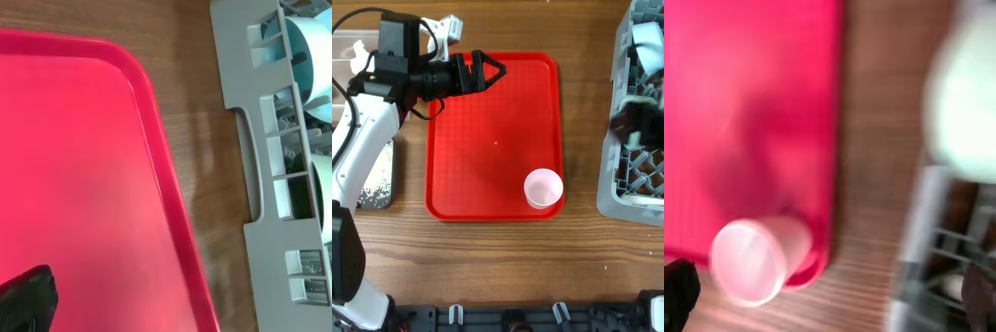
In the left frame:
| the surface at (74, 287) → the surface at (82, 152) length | 11.0 cm |
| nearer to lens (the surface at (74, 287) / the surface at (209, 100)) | The surface at (74, 287) |
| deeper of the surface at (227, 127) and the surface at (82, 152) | The surface at (227, 127) |
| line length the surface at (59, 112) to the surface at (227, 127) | 21.9 cm |
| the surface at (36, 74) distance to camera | 28.8 cm |
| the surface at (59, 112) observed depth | 29.3 cm |
